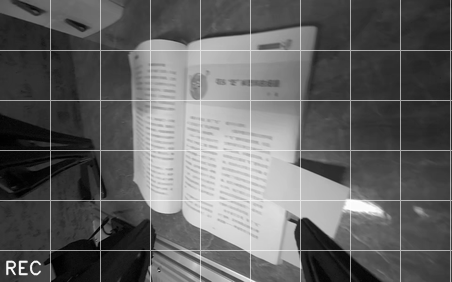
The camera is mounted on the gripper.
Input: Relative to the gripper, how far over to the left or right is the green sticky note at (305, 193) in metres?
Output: right 0.092 metres
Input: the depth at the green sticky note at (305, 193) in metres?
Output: about 0.178 metres
